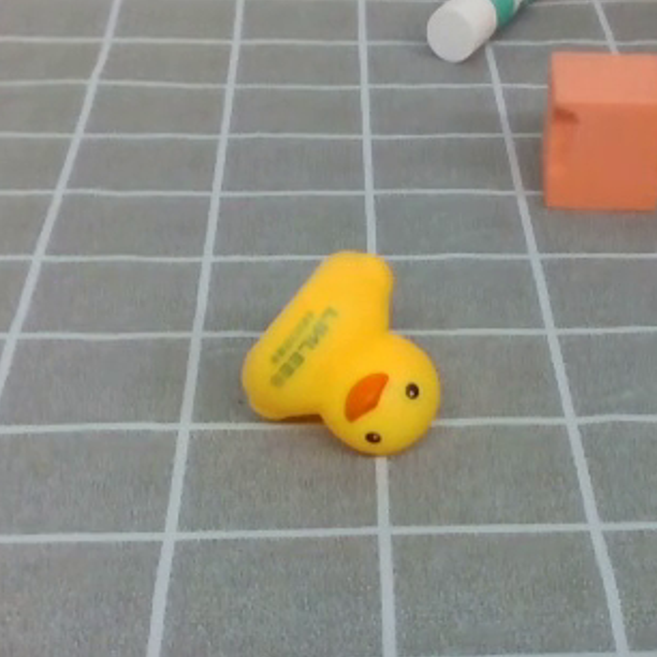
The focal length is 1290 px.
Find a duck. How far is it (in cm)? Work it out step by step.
Position in the image: (329, 363)
Edge pixels: (285, 308), (430, 425)
Apparent size = sqrt((430 - 285)^2 + (425 - 308)^2) = 186 px
True size: about 4.4 cm
Distance from the camera = focal length * true size / apparent size = 1290 * 4.4 / 186 = 30.5 cm
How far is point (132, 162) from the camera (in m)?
0.438
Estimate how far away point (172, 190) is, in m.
0.424
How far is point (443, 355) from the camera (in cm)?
35.5
